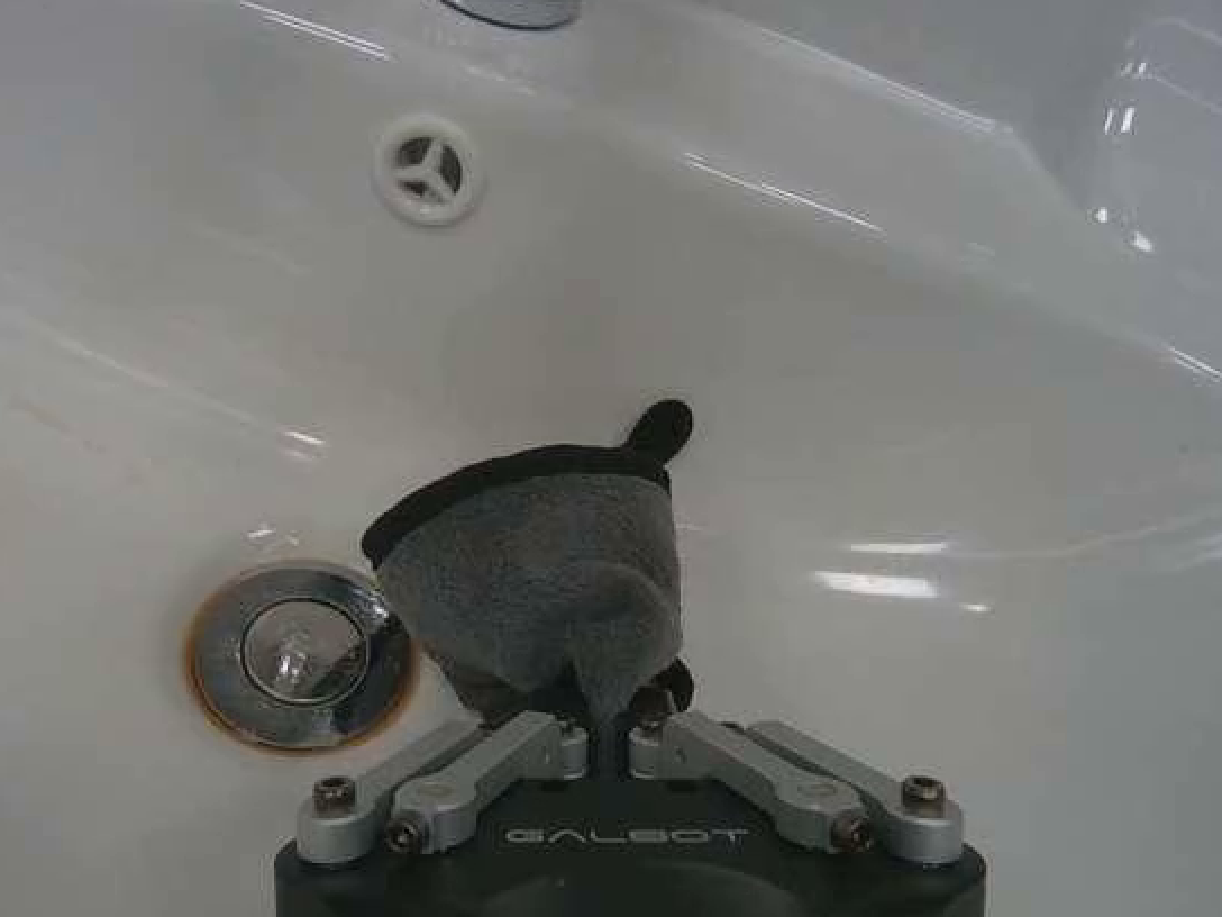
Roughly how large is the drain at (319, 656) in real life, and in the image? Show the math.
Actual size ≈ 5.8 cm
Edge pixels: (189, 656), (412, 656)
Size in pixels = 412 - 189 = 223 px
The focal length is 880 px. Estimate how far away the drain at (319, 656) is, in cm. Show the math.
Depth = focal length · actual size / size in pixels = 880 · 5.8 / 223 = 22.9 cm
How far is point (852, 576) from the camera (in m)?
0.256
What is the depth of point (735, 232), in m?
0.224
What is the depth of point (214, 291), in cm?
24.1
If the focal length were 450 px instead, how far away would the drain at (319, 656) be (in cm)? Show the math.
Depth = focal length · actual size / size in pixels = 450 · 5.8 / 223 = 11.7 cm
